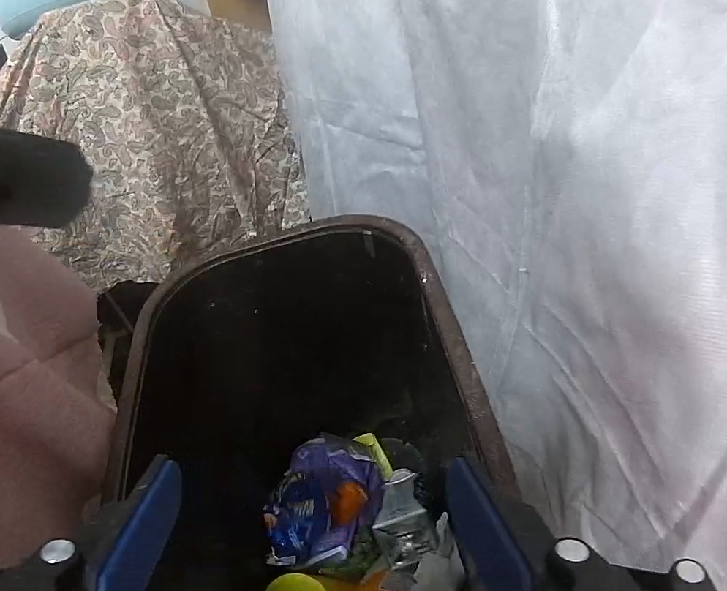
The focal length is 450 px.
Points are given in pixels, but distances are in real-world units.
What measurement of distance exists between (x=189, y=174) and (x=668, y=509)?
0.761m

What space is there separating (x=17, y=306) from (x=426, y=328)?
26.9cm

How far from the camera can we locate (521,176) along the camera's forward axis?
19.7 centimetres

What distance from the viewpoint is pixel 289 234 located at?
0.343 m

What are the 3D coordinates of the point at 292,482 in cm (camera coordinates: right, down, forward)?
(-6.9, 18.6, 41.8)

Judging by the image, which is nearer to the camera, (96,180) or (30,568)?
(30,568)

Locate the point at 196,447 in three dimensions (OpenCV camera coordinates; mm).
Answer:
(-131, 119, 322)

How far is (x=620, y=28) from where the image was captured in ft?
0.386

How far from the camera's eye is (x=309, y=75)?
40.4 centimetres

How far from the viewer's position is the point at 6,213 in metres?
0.066

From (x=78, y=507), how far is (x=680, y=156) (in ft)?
1.102

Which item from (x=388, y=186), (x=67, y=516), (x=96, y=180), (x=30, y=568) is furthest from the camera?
(x=96, y=180)

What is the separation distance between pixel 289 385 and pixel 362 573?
0.200m

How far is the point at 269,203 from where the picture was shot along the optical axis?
0.812 meters

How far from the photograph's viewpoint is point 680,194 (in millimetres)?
117

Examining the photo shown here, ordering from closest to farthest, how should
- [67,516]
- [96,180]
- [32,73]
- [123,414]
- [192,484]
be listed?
[67,516] < [123,414] < [192,484] < [32,73] < [96,180]

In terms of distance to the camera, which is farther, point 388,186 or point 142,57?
point 142,57

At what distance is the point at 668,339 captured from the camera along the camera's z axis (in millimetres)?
132

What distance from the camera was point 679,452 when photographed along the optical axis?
0.427ft

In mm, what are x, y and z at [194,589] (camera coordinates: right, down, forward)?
(-111, 197, 241)

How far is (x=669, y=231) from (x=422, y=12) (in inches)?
7.29

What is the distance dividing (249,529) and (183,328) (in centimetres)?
20.5

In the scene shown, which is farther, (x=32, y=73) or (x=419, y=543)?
(x=32, y=73)
